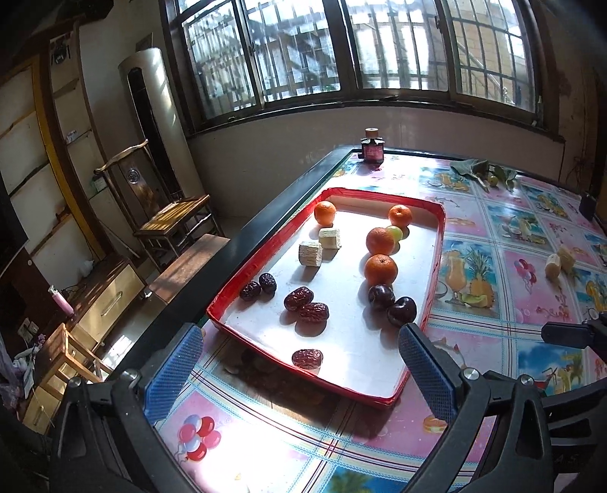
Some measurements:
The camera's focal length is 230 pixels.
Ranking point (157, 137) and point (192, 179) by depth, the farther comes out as point (192, 179).
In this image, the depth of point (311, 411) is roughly 16.1 centimeters.
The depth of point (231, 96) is 144.2 centimeters.
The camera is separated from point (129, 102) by 108.1 centimeters.
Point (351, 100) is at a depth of 114.0 centimeters.
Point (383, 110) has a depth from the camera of 104.1 centimeters.
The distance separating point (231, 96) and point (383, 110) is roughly 114.8 centimeters.
